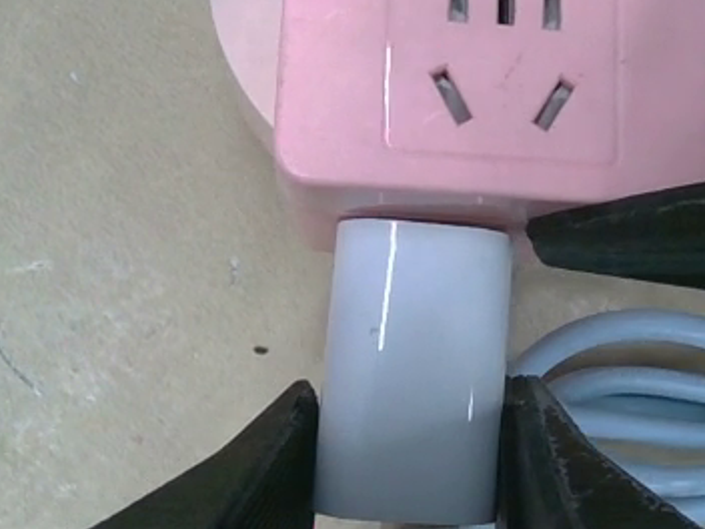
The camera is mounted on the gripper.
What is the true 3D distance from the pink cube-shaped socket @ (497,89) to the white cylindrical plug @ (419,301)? Approx. 3.1 centimeters.
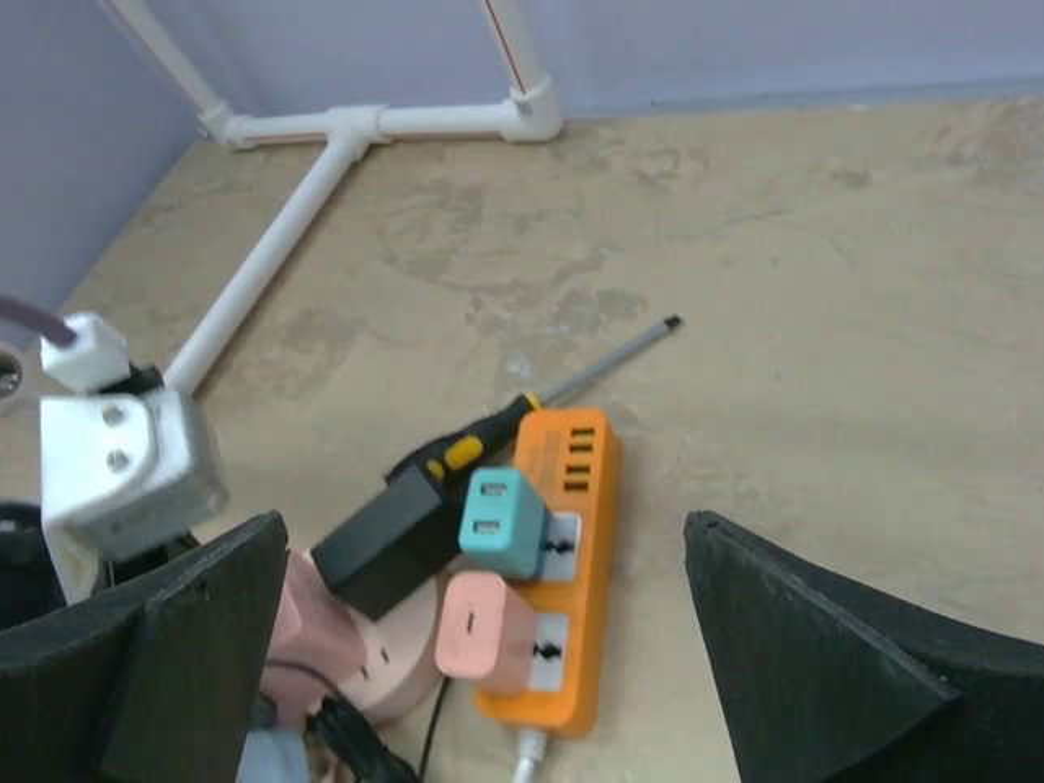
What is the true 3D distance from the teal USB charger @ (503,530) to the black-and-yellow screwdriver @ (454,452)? Approx. 10.0 centimeters.
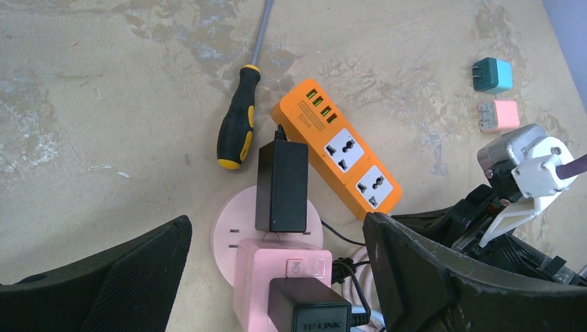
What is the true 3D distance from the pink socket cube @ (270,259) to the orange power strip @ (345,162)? Approx. 13.3 centimeters.
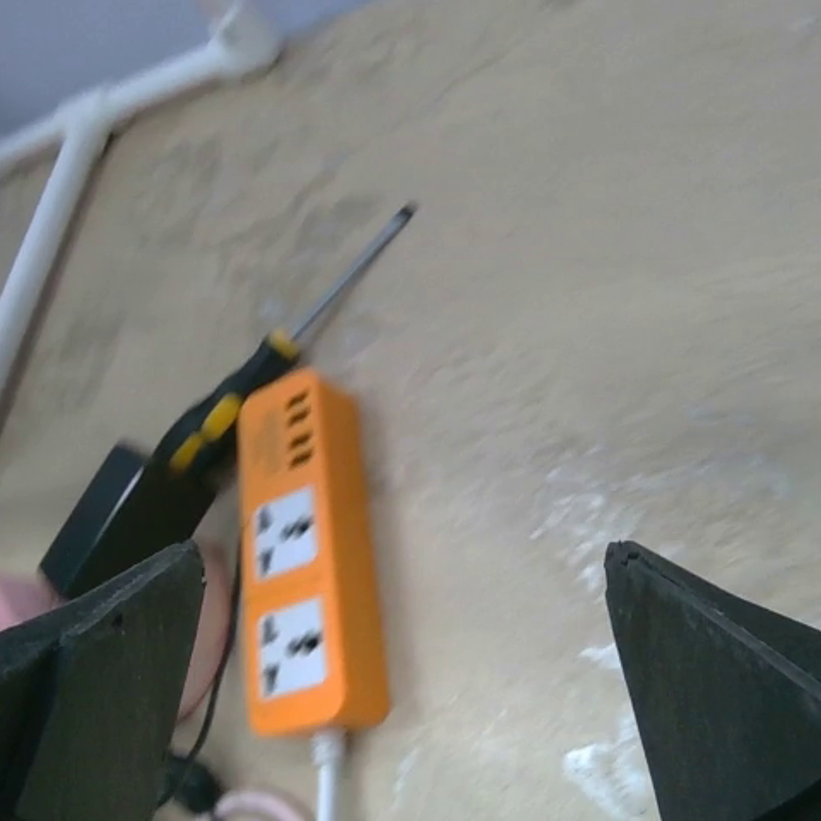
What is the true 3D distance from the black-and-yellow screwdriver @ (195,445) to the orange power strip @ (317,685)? Approx. 15.4 centimeters.
